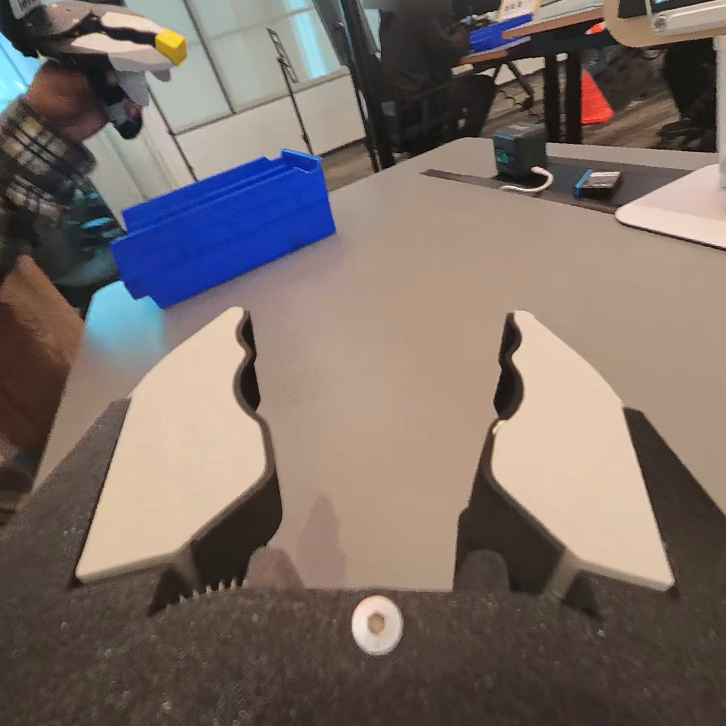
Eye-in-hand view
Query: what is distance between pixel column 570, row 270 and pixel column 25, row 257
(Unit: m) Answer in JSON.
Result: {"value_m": 0.931}
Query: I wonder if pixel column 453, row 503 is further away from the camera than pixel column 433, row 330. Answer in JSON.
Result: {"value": false}
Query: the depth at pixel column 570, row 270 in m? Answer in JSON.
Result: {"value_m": 0.352}
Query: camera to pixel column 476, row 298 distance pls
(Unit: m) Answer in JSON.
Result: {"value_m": 0.362}
